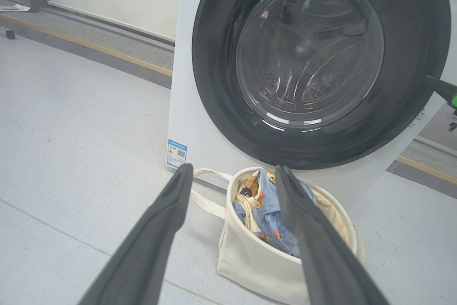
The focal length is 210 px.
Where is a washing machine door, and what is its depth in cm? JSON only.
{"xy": [410, 64], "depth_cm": 35.0}
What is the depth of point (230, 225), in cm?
42.4
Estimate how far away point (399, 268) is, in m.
0.650
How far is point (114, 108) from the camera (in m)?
1.000
